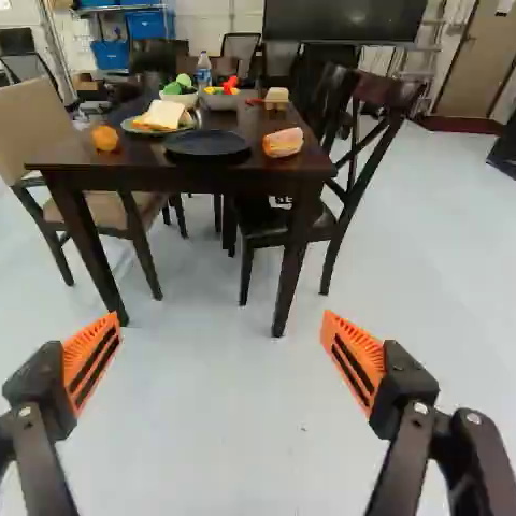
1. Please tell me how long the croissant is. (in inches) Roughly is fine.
4 in
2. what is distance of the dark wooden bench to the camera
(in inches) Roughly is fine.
26 in
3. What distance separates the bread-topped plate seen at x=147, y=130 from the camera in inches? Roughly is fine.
33 in
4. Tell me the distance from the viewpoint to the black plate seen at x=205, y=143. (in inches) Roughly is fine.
30 in
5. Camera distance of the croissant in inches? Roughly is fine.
25 in
